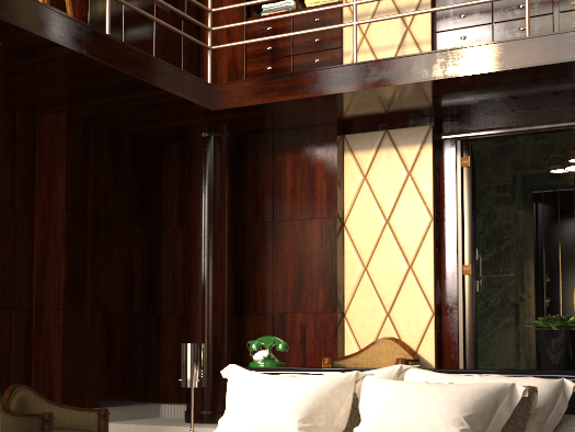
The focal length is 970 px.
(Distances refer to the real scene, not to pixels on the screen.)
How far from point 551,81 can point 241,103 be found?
1783 millimetres

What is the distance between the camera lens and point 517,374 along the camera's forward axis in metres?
3.49

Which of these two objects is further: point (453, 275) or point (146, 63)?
point (453, 275)

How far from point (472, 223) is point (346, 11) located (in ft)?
5.31

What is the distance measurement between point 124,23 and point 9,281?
1.81 metres

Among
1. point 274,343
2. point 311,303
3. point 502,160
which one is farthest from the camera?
point 502,160

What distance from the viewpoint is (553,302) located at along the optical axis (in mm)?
7547

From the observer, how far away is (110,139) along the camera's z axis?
6.36m

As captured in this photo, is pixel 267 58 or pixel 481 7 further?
pixel 267 58

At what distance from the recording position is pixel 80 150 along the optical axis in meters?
6.08

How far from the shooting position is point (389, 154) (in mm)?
6236

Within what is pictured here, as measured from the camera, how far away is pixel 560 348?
3.50m

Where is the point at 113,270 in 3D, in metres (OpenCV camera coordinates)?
(-1.14, 0.35, 6.29)

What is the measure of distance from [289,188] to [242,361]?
3.90 feet

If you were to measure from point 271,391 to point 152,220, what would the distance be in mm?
3736

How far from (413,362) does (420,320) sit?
501 mm

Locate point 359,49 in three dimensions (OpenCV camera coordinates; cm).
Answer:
(47, -107, 642)

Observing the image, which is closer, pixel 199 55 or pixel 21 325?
pixel 21 325

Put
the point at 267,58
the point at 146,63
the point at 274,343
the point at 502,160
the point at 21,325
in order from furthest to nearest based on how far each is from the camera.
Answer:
the point at 502,160
the point at 267,58
the point at 21,325
the point at 146,63
the point at 274,343

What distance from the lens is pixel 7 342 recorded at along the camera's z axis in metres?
5.70

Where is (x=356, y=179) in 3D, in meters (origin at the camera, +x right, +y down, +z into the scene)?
(0.44, -0.23, 6.31)

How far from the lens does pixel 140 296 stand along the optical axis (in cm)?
654

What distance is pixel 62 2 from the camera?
6.01 meters
